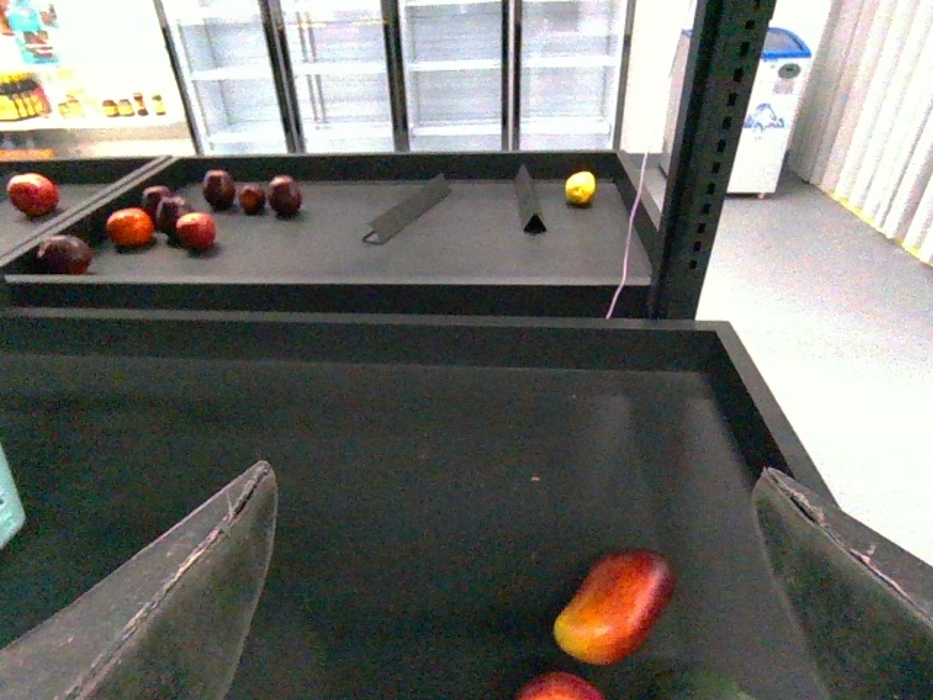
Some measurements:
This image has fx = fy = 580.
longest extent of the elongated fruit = 11.0 cm
